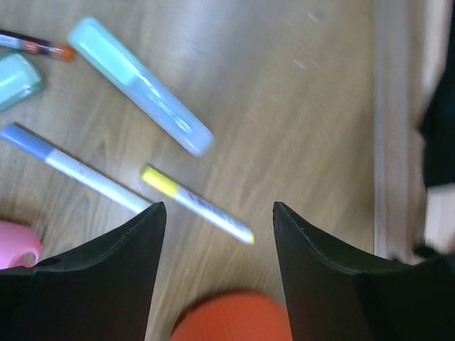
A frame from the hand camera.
Question: To center the gripper on the green highlighter at column 21, row 79, go left or right?
Answer: left

Question: To center the gripper on the mint-capped highlighter at column 90, row 39, go left or right?
Answer: left

Question: After a 100 millimetres push forward along its pointing axis, is the end effector still shy of the green highlighter at column 21, row 79? True or false?
Answer: false

Question: How far is the mint-capped highlighter at column 90, row 39 from where the picture was taken? [millimeters] Number only.
Answer: 173

